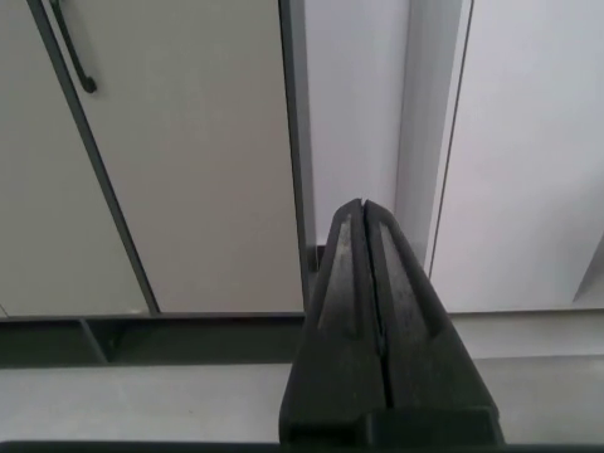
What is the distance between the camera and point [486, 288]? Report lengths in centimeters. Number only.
71.4
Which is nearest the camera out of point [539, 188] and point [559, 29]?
point [559, 29]
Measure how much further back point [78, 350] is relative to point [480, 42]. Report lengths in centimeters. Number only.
40.6
